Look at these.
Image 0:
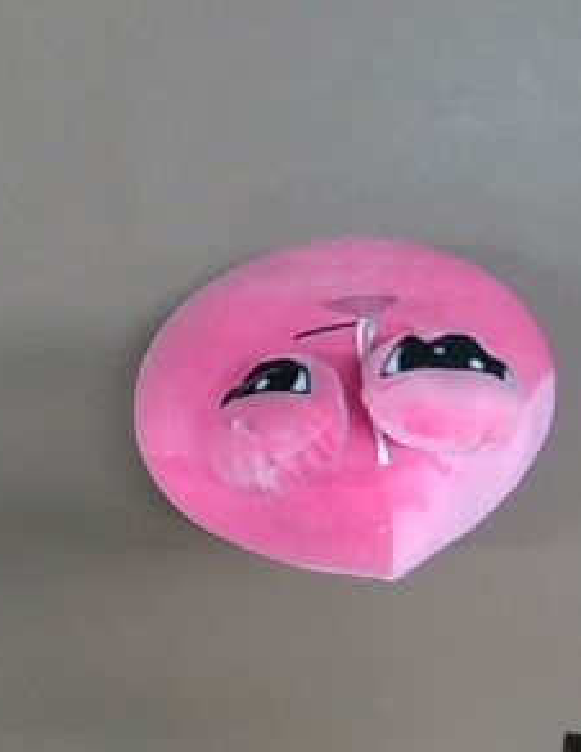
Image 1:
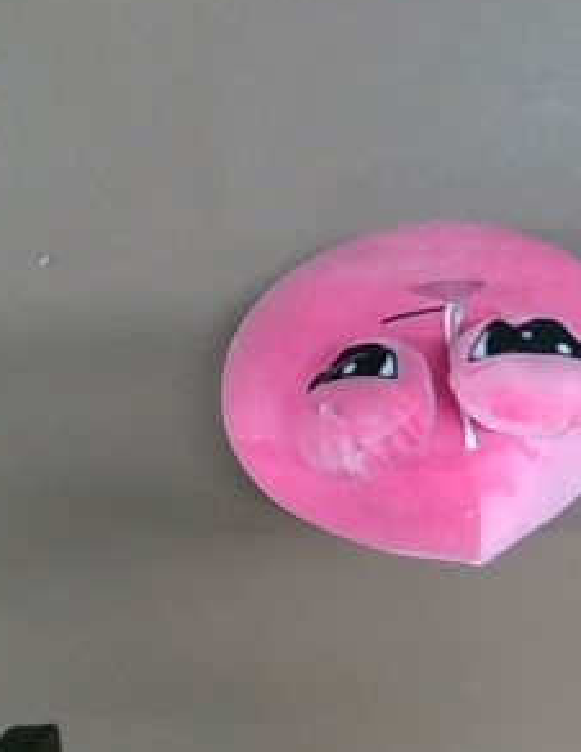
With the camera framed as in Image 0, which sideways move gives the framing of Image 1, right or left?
left

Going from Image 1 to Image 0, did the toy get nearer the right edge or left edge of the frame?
left edge

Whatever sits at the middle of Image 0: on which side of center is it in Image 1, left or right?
right

